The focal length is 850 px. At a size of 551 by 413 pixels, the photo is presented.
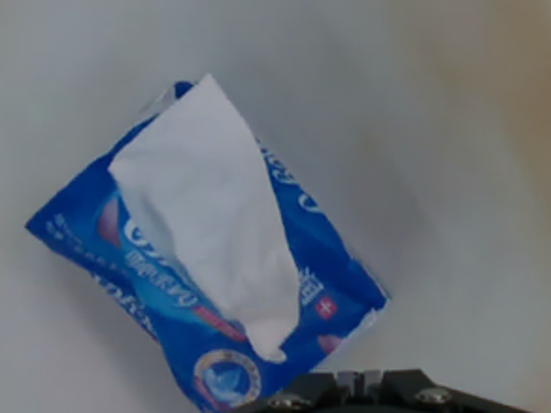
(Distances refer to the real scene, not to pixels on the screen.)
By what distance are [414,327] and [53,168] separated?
0.192 m

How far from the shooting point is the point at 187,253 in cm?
35.9

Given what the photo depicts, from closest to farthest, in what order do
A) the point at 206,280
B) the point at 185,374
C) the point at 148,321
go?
the point at 206,280 → the point at 185,374 → the point at 148,321

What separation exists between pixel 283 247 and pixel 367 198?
0.080 metres

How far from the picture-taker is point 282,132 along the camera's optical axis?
0.407 meters

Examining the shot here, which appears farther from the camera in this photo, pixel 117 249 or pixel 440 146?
pixel 440 146

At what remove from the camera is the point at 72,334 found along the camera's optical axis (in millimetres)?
437

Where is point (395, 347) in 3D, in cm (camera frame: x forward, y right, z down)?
(40.6, 5.7, 6.7)

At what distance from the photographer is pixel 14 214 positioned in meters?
0.437

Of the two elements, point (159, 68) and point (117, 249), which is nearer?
point (117, 249)

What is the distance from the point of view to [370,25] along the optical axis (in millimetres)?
394

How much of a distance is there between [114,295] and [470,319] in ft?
0.550

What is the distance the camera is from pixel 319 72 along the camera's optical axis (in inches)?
15.80

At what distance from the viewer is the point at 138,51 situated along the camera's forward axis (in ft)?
1.370

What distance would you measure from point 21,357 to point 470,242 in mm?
229

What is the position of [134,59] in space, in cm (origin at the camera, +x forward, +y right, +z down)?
(41.8, -6.7, -7.1)

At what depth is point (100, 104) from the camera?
16.67 inches

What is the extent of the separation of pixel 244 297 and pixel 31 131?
15.4 cm

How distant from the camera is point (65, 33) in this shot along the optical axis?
424 millimetres

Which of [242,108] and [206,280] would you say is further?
[242,108]

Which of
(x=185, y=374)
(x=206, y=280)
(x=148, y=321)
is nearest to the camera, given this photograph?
(x=206, y=280)

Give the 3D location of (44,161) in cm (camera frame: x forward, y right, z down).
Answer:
(43.2, -11.2, -2.3)

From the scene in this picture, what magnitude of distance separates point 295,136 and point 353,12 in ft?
0.213
